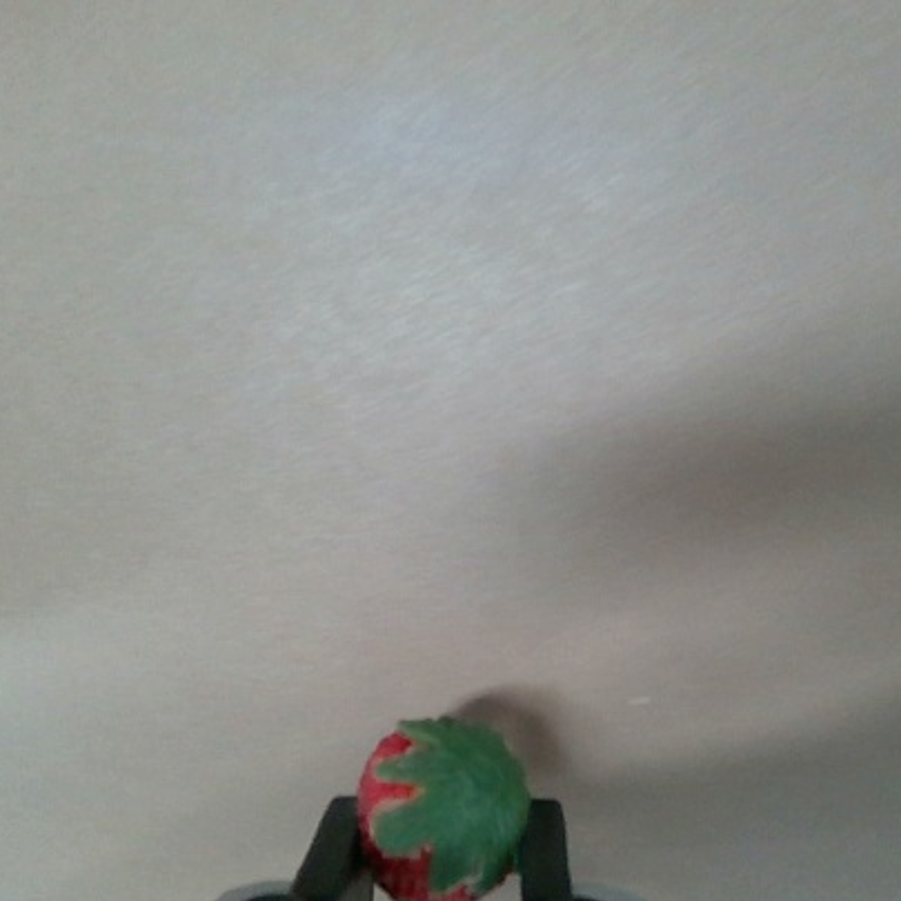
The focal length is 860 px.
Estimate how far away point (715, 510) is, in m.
0.156
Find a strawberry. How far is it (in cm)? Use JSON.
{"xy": [443, 799], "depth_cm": 13.3}
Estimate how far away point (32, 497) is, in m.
0.190
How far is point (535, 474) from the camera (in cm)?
16.3
